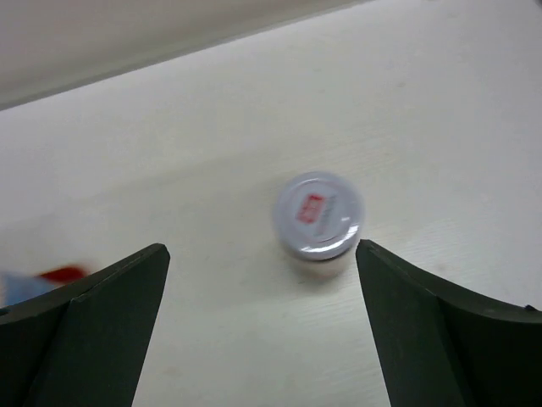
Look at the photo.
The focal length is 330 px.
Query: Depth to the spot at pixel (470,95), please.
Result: 35.1 cm.
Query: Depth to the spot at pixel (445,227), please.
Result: 30.3 cm.
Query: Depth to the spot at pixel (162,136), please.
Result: 39.1 cm.
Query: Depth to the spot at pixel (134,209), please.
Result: 35.9 cm.
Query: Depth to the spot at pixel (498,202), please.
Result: 30.4 cm.
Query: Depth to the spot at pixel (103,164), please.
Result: 38.9 cm.
